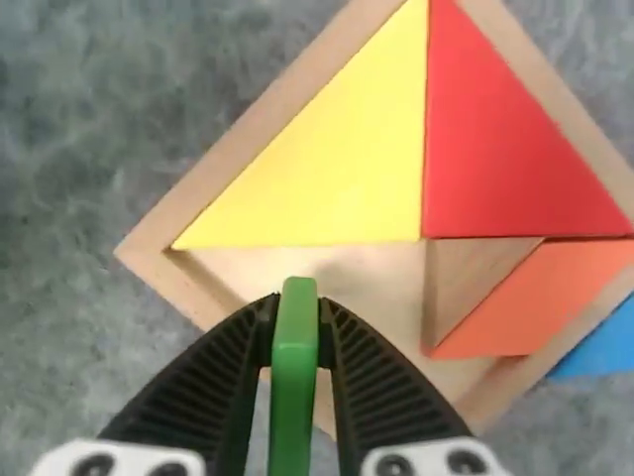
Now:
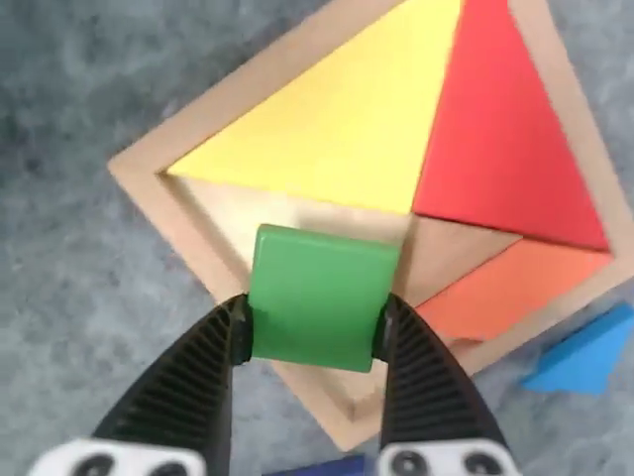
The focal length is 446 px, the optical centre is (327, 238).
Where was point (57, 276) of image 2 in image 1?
[42, 363]
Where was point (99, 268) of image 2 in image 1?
[81, 346]
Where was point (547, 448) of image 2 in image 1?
[601, 441]
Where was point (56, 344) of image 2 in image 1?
[55, 434]
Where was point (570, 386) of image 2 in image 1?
[605, 367]
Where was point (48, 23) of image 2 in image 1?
out of view
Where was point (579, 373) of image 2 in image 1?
[610, 351]
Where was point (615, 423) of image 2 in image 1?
out of view
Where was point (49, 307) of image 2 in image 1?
[39, 397]
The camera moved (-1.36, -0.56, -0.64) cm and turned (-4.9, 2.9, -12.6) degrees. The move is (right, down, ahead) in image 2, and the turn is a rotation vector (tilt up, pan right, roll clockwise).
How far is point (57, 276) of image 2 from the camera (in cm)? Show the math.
Same point in image 1: (42, 363)
Lens distortion: small
Corrected for the turn = (42, 363) rotated by (4.9, -2.9, 12.6) degrees = (-3, 258)
Shift in x = -3 − 57 = -60 px
Pixels from centre = -3 − 327 = -330 px
Depth = (focal length × move right − pixels from centre × move ahead) ÷ shift = (446 × (-1.36) − (-330) × (-0.64)) ÷ (-60) = (-606.56 − 211.2) ÷ (-60) = -817.76 ÷ (-60) = 13.6 cm
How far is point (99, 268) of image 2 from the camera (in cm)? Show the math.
Same point in image 1: (81, 346)
Lens distortion: small
Corrected for the turn = (81, 346) rotated by (4.9, -2.9, 12.6) degrees = (40, 250)
Shift in x = 40 − 99 = -59 px
Pixels from centre = 40 − 327 = -287 px
Depth = (focal length × move right − pixels from centre × move ahead) ÷ shift = (446 × (-1.36) − (-287) × (-0.64)) ÷ (-59) = (-606.56 − 183.68) ÷ (-59) = -790.24 ÷ (-59) = 13.4 cm
